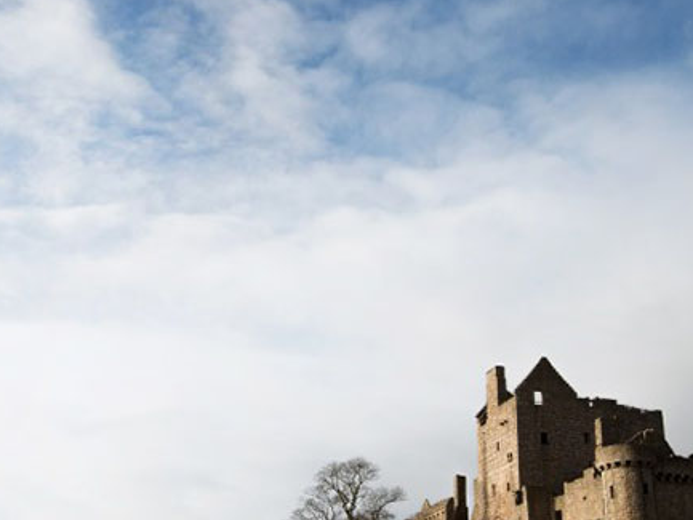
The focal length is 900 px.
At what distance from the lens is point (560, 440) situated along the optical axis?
179 feet

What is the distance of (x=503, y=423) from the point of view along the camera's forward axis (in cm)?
5535

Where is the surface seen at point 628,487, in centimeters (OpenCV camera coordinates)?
(1335, 1084, 4263)

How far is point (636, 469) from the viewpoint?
43.0 m

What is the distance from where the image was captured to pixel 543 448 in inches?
2121

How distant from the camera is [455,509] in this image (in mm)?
58124

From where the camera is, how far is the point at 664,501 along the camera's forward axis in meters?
43.8

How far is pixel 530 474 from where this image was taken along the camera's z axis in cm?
5297

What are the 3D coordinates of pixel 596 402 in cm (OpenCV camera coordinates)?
(1567, 904, 5667)

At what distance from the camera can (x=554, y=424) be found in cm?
5470

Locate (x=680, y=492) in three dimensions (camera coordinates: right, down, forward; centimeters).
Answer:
(1651, 1153, 4448)

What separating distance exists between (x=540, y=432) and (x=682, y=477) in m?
10.8

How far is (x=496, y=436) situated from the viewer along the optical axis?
55793 millimetres
